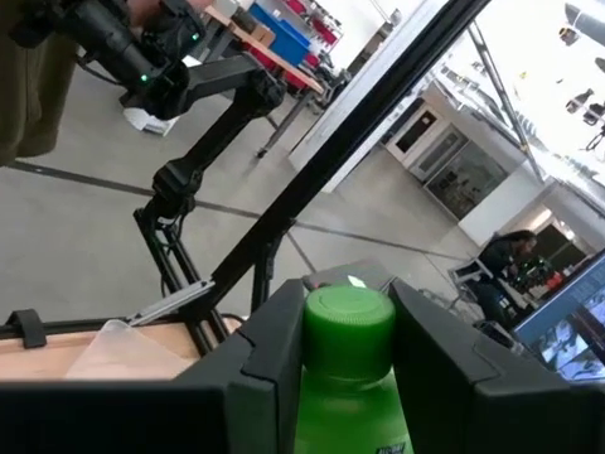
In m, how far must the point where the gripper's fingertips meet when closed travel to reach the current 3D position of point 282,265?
3.044

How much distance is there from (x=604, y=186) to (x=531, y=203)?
2.783 feet

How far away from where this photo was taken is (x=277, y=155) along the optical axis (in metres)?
5.046

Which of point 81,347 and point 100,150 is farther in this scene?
point 100,150

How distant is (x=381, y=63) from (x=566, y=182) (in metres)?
2.862

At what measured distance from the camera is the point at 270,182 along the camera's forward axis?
4.301m

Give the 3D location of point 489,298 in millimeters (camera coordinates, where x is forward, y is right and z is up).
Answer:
(3992, 1855, -704)

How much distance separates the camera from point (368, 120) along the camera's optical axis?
583 mm

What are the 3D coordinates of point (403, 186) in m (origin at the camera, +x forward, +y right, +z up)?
(5.941, 1.487, 0.600)

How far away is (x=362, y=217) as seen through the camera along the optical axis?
16.760 feet

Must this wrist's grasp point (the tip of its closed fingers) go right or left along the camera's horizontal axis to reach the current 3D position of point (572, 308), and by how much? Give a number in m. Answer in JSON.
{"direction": "right", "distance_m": 0.743}

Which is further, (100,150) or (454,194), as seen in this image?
(454,194)

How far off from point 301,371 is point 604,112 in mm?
5867

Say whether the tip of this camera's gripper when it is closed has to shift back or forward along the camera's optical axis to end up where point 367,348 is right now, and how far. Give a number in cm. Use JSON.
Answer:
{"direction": "back", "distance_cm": 2.0}

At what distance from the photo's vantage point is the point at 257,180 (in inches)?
161.13

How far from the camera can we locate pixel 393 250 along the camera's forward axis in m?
4.941

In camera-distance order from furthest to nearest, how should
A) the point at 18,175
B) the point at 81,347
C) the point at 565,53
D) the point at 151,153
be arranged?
the point at 565,53
the point at 151,153
the point at 18,175
the point at 81,347

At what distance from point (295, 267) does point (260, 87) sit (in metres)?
2.536

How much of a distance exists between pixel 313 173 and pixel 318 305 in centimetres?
54.2

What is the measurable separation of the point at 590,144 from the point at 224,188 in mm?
4306

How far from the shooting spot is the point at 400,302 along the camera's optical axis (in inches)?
3.56

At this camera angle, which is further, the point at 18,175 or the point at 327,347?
the point at 18,175

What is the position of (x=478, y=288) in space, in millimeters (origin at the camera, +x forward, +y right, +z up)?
(4195, 1830, -634)

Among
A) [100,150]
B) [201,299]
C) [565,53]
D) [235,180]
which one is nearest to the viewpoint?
[201,299]

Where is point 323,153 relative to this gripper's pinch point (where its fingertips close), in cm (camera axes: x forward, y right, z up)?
(50.7, 2.0, 13.0)

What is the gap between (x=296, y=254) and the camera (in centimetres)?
341.7

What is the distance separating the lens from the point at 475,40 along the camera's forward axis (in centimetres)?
478.2
